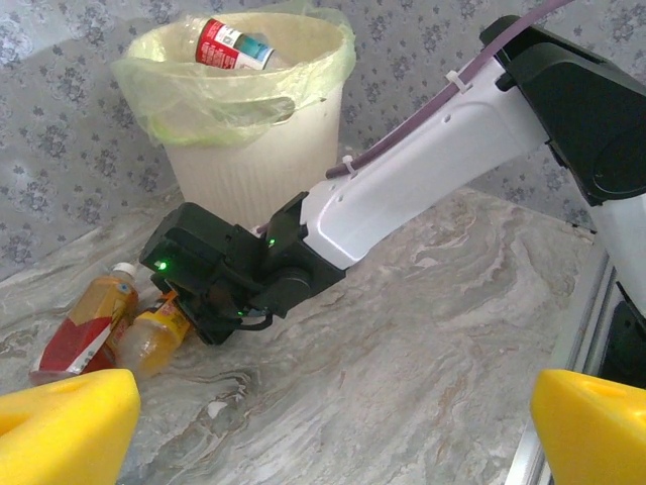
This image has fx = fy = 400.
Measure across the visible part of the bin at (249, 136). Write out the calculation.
Physical span ~ 25.8 cm
Edges: (166, 149), (354, 47)
Span in pixels = sqrt((354 - 166)**2 + (149 - 47)**2) = 214 px
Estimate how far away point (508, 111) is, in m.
0.24
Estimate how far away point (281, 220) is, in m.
0.35
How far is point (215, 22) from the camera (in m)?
0.52
